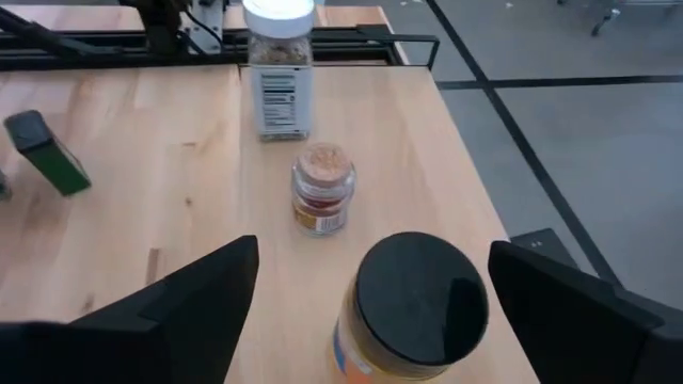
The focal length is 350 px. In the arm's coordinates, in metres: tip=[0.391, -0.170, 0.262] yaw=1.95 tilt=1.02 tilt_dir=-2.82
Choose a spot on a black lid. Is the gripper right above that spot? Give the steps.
Black lid: at (411, 309)
Going straight down, the gripper lands at: (372, 265)
Error right in the image ≈ 0.012 m
Error up in the image ≈ -0.014 m
Image right, in the arm's axes = (cos(yaw), sin(yaw)) = (cos(1.95), sin(1.95)) = (-0.370, 0.929)
Image up, in the arm's axes = (-sin(yaw), cos(yaw)) = (-0.929, -0.370)
Move = error right * image right + error up * image up = 0.012 * (-0.370, 0.929) + (-0.014) * (-0.929, -0.370) = (0.009, 0.016) m
Target = tip + move = (0.391, -0.170) + (0.009, 0.016) = (0.400, -0.154) m
Distance to move = sqrt(0.009^2 + 0.016^2) = 0.018 m
Lined up (within 0.02 m)? 0.018 < 0.02, so yes
